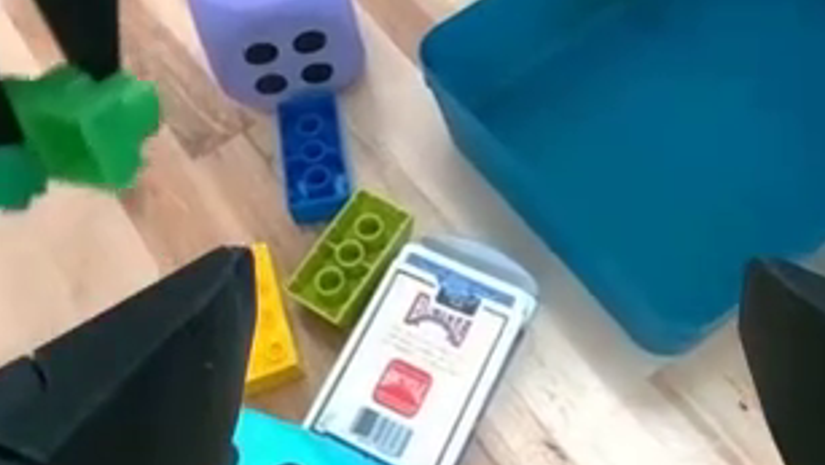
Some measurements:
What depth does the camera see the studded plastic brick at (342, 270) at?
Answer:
41.3 cm
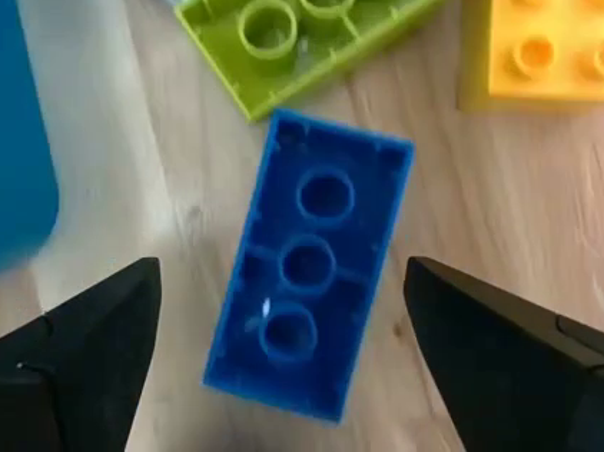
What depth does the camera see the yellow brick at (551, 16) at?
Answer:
10.1 cm
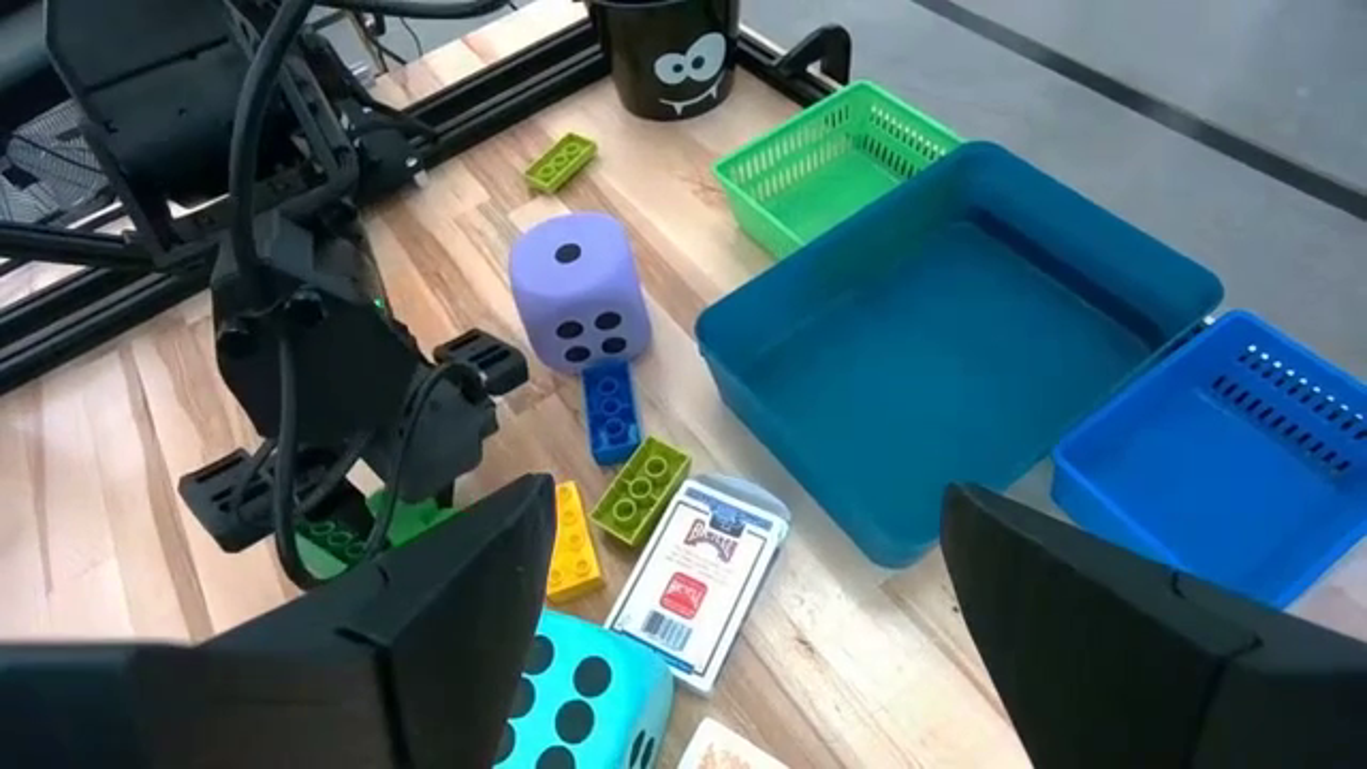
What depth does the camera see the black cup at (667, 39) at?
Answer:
56.0 cm
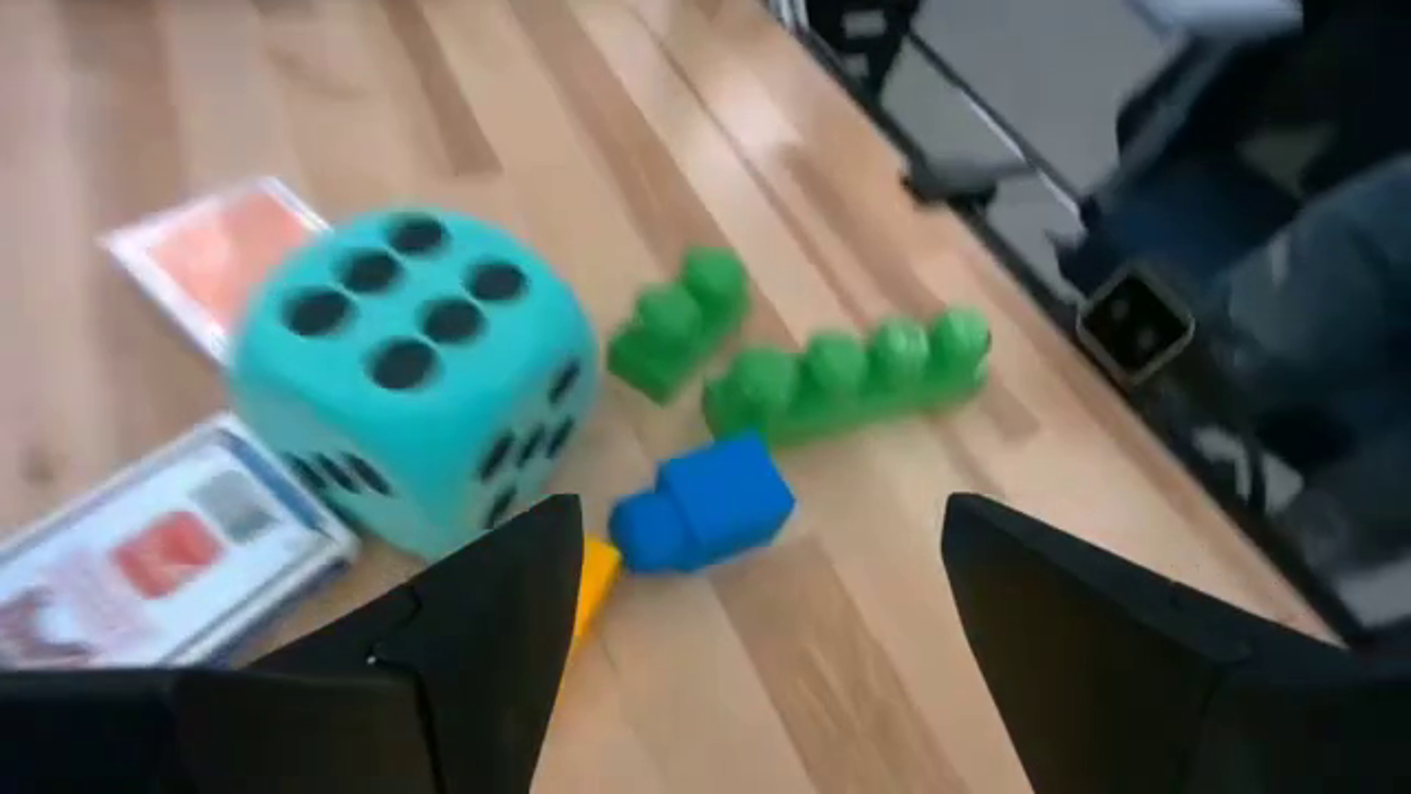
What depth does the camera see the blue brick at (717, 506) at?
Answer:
23.7 cm
